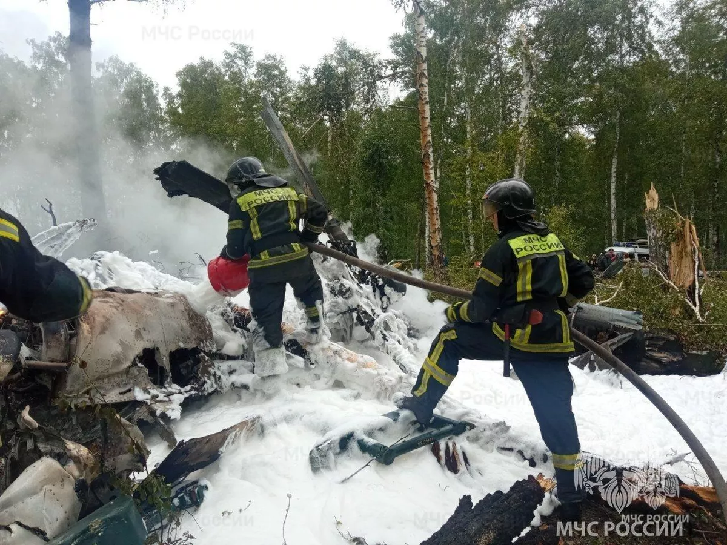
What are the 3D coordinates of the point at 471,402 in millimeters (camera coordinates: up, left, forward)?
(-1152, -959, 4055)

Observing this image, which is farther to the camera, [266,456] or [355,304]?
[355,304]

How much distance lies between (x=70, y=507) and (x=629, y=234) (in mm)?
28590

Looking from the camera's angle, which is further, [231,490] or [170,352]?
[170,352]

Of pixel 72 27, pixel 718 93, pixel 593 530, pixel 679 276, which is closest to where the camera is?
pixel 593 530

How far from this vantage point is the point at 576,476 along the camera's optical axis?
2.54 metres

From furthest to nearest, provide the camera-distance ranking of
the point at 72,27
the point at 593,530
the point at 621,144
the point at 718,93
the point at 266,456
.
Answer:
the point at 621,144 → the point at 718,93 → the point at 72,27 → the point at 266,456 → the point at 593,530

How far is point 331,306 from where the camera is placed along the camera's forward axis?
505 centimetres

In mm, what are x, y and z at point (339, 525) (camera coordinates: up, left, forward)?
(-1256, 119, 2266)

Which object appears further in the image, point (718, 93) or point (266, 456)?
point (718, 93)

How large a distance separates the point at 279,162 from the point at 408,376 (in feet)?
38.7

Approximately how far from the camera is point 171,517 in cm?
214

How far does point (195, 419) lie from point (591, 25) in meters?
18.7

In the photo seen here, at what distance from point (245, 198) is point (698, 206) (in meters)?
22.7

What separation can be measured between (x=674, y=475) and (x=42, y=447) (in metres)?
3.28

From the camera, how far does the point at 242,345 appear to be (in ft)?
14.0

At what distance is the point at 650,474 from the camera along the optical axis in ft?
8.55

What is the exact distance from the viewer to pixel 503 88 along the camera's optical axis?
54.7 ft

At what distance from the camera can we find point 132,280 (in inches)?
179

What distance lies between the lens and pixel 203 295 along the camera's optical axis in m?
4.01

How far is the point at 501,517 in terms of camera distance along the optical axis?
6.81 ft

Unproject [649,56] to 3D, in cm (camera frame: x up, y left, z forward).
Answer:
(839, -1109, 1772)

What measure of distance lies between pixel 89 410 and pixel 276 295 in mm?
1539
